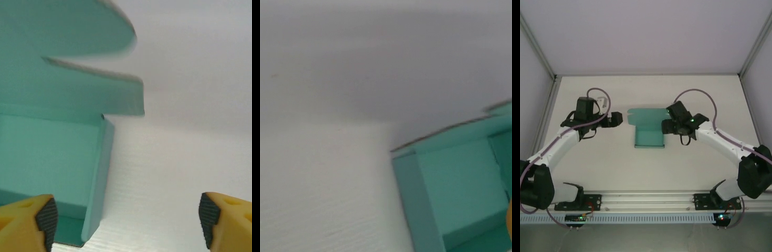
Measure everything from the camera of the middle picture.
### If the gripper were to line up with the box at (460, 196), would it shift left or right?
Pretty sure it's right.

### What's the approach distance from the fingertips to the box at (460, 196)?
Approximately 5.9 in.

